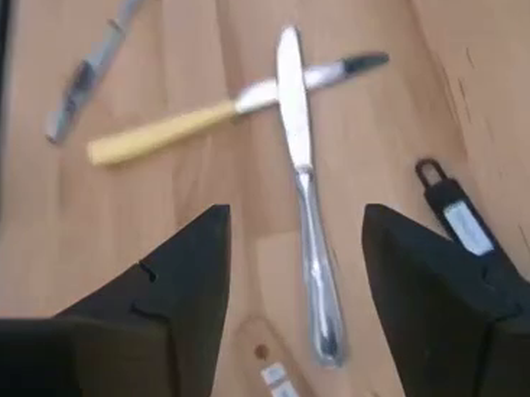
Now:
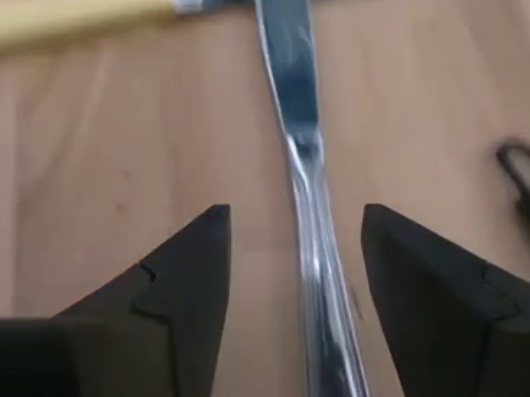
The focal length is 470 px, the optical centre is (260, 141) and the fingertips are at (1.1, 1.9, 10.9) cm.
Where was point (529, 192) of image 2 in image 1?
[429, 188]
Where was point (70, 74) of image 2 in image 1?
[193, 154]
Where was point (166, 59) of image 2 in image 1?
[237, 139]
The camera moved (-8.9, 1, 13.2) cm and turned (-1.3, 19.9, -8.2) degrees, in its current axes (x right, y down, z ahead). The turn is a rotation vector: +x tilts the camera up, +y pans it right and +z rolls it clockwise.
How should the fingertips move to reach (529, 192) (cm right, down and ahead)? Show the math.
In image 1: (429, 188)
Lens distortion: small
With the camera's turn undone = (429, 188) rotated by (1.3, -19.9, 8.2) degrees = (252, 186)
Disparity in x = 252 - 529 = -277 px
Pixels from centre = 252 - 260 = -8 px
Depth = (focal length * move right - pixels from centre * move ahead) / disparity = (470 * (-8.9) - (-8) * 13.2) / (-277) = (-4183 - (-105.6)) / (-277) = -4077.4 / (-277) = 14.7 cm
Right of the camera = (x - centre x) * depth / focal length = (529 - 260) * 14.7 / 470 = 8.4 cm
Down from the camera = (y - centre y) * depth / focal length = (192 - 141) * 14.7 / 470 = 1.6 cm
Offset = (right, down, depth) - fingertips = (8.4, 1.6, 14.7) - (1.1, 1.9, 10.9) = (7.3, -0.3, 3.8) cm
Between the fingers? no
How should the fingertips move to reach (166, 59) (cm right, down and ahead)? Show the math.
In image 1: (237, 139)
Lens distortion: small
With the camera's turn undone = (237, 139) rotated by (1.3, -19.9, 8.2) degrees = (65, 112)
Disparity in x = 65 - 166 = -101 px
Pixels from centre = 65 - 260 = -195 px
Depth = (focal length * move right - pixels from centre * move ahead) / disparity = (470 * (-8.9) - (-195) * 13.2) / (-101) = (-4183 - (-2574)) / (-101) = -1609 / (-101) = 15.9 cm
Right of the camera = (x - centre x) * depth / focal length = (166 - 260) * 15.9 / 470 = -3.2 cm
Down from the camera = (y - centre y) * depth / focal length = (59 - 141) * 15.9 / 470 = -2.8 cm
Offset = (right, down, depth) - fingertips = (-3.2, -2.8, 15.9) - (1.1, 1.9, 10.9) = (-4.3, -4.7, 5.0) cm
Between the fingers? no
